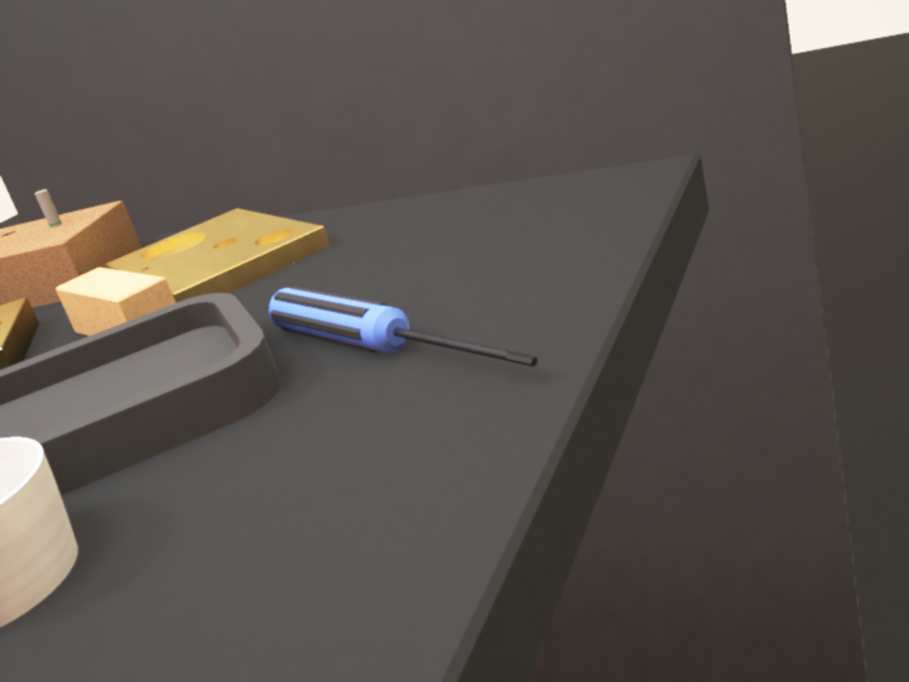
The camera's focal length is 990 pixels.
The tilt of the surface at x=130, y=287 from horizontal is 2°.
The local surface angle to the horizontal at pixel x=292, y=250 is 90°.
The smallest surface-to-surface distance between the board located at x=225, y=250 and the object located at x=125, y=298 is 0.7 centimeters.
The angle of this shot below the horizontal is 23°.
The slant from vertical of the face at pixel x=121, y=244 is 0°.
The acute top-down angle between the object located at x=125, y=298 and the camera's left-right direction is 44°.
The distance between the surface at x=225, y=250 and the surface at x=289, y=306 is 11.9 centimeters.
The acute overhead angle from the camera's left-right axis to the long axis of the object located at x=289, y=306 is 47°.
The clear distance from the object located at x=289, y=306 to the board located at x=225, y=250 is 6.9 centimeters.
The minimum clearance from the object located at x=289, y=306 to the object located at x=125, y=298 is 5.8 centimeters.
